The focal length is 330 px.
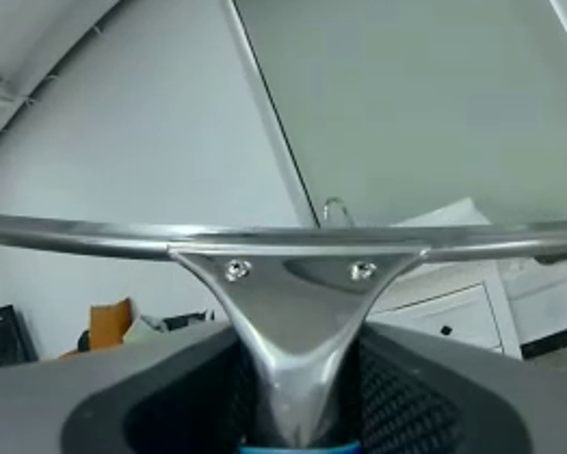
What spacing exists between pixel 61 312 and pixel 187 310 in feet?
5.542

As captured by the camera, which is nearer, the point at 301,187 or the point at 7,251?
the point at 301,187

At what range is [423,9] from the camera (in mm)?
1360

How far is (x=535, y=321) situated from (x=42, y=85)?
4003mm

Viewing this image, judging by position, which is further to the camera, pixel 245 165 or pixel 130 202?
pixel 130 202

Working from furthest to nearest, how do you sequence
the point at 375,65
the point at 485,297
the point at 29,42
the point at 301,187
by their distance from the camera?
the point at 29,42 → the point at 301,187 → the point at 375,65 → the point at 485,297

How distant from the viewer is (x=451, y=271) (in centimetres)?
96.2

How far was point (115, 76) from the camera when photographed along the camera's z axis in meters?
2.034

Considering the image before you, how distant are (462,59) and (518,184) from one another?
687 mm

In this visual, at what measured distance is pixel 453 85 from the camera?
1399 mm

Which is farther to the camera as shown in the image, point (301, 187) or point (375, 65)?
point (301, 187)

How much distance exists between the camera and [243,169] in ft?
5.724

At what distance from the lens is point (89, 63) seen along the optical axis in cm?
213.2

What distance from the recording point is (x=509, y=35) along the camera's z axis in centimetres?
122.8

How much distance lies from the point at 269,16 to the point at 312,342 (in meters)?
2.042

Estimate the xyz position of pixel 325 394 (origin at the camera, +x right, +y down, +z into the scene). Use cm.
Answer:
(1.2, 4.9, 9.2)

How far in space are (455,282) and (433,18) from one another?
1.309 meters

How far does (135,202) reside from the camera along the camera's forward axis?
2.142m

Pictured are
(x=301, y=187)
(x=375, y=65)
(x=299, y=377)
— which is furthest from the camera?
(x=301, y=187)

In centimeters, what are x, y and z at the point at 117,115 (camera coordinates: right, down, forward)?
(-118.1, -74.9, 208.0)

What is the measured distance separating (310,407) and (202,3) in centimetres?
214.4

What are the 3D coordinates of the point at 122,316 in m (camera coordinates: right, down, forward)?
(-1.163, 0.681, 2.283)

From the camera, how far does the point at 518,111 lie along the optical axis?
1.306m
